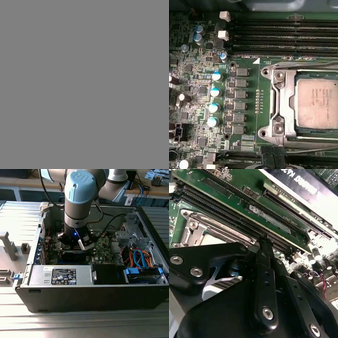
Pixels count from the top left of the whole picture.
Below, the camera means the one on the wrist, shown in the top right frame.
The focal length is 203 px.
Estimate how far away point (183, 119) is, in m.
0.184
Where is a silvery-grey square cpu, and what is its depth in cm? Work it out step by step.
Position in the image: (320, 102)
Edge pixels: (318, 78), (318, 128)
Apparent span = 128 - 78 = 50 px
Actual span ≈ 4.2 cm
Distance = focal length · actual span / apparent span = 203 · 4.2 / 50 = 17.1 cm
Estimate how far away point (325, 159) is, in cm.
16.5
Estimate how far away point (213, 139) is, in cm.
17.8
